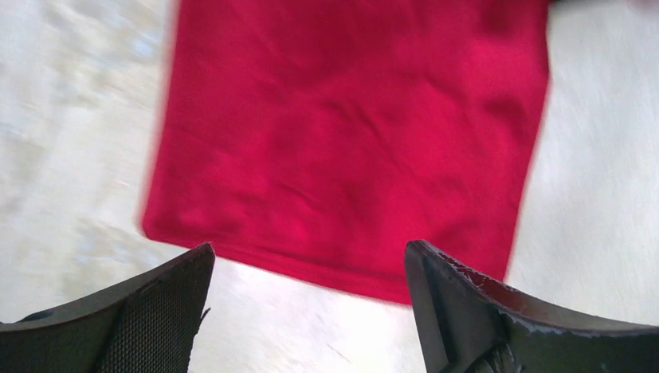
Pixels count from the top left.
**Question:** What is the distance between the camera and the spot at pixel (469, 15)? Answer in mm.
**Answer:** approximately 215 mm

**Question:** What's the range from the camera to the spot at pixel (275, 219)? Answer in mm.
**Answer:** approximately 240 mm

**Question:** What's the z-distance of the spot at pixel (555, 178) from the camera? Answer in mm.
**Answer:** approximately 214 mm

